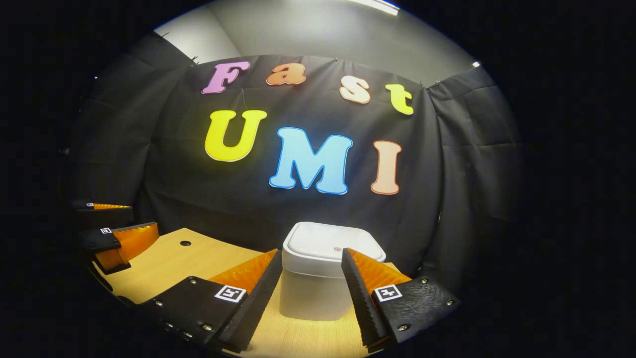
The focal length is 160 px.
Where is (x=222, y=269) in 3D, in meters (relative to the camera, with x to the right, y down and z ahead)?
(-0.335, 0.355, 0.416)

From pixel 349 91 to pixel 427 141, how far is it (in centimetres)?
55.1

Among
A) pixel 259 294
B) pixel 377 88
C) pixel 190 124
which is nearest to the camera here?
pixel 259 294

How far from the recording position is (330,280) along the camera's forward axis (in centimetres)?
23.4

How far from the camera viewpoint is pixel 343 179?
689 mm

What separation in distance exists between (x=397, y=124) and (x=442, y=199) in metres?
0.551

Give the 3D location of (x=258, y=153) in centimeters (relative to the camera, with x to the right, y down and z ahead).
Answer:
(-24.8, -14.3, 64.5)

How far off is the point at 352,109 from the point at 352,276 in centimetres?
79.3

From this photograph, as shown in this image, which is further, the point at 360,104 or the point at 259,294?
the point at 360,104

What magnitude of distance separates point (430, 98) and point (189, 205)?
1.678 m

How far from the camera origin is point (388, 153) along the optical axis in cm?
71.3

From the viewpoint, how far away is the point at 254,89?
621mm

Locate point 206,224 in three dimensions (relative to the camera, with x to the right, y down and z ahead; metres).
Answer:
(-0.539, 0.237, 0.624)

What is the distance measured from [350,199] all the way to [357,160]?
203 mm

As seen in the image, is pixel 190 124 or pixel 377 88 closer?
pixel 190 124

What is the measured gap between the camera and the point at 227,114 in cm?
60.2

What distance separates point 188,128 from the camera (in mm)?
572

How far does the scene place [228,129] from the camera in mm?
615

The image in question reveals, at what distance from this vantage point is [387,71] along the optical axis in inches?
28.75

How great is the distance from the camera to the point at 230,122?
61.4cm

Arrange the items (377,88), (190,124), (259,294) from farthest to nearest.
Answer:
(377,88) → (190,124) → (259,294)

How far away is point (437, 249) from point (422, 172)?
52.9 cm
